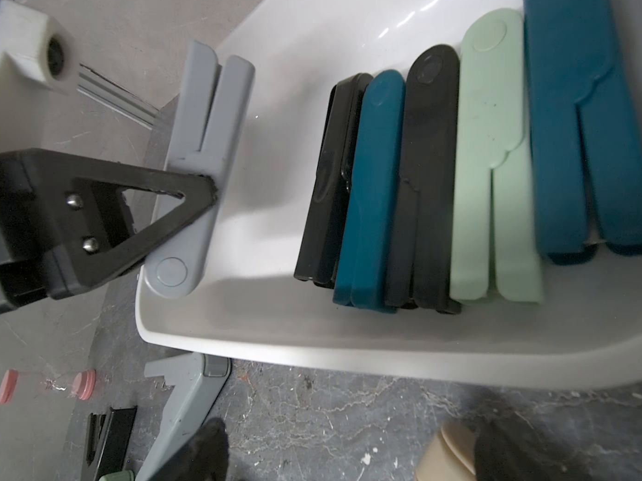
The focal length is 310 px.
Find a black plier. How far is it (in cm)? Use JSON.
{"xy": [330, 180], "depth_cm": 20.1}
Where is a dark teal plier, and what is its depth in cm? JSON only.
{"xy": [372, 184], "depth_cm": 18.5}
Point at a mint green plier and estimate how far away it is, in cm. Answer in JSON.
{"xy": [488, 156], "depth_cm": 14.7}
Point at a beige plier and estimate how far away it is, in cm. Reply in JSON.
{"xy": [445, 467], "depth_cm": 12.6}
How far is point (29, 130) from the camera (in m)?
0.166
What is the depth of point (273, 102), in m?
0.313
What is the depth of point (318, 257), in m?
0.192
